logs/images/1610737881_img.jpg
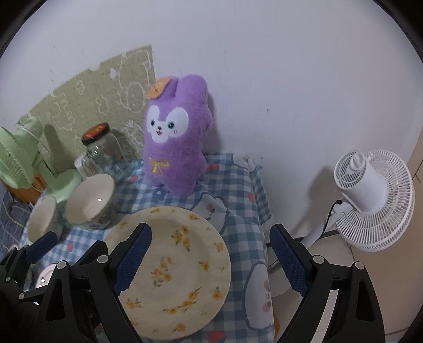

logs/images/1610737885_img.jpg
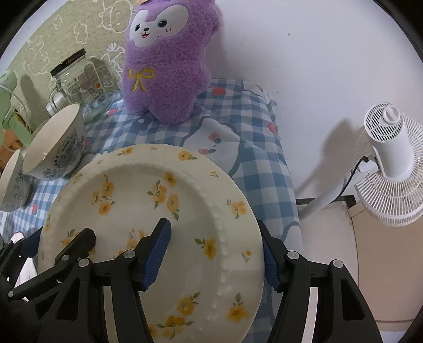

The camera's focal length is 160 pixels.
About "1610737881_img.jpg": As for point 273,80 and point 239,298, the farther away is point 273,80.
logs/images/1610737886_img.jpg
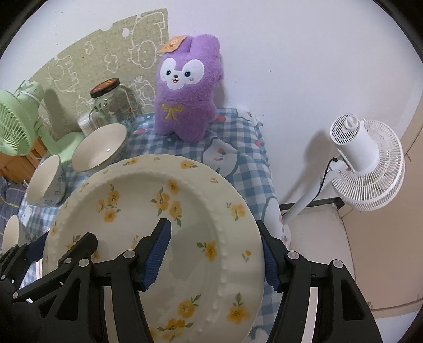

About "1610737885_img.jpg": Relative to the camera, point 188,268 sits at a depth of 9.9 cm.
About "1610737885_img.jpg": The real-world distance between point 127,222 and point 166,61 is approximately 17.1 cm.
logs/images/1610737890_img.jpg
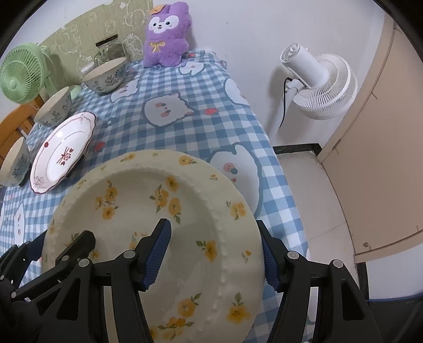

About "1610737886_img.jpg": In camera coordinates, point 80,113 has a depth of 34.2 cm.
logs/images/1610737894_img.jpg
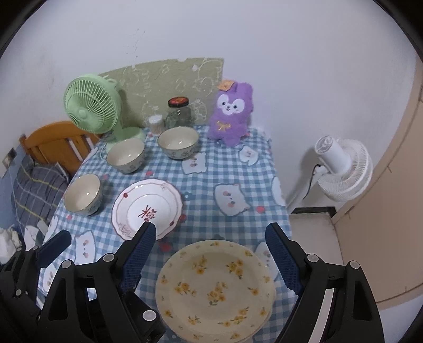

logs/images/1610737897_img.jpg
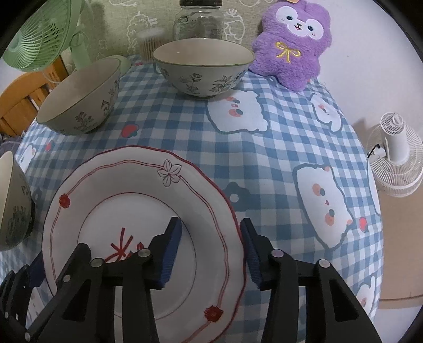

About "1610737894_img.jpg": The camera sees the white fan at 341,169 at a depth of 49.1 cm.
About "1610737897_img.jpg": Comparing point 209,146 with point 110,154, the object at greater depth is point 209,146.
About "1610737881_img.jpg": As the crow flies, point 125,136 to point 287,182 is 48.5 cm.
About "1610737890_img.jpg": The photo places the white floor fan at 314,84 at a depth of 38.3 cm.
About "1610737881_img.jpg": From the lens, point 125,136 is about 35.9 cm away.
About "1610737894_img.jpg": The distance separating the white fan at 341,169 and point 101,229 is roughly 83.1 cm.
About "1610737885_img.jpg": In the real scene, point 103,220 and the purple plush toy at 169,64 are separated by 17.8 cm, point to point.
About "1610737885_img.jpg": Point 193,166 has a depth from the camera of 12.7 cm.
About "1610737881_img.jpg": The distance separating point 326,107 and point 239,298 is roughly 43.4 cm.
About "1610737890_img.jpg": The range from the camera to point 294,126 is 87.2 cm.
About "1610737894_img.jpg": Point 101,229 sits 33.8 cm from the camera.
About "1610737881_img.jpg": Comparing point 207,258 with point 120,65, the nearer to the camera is point 207,258.
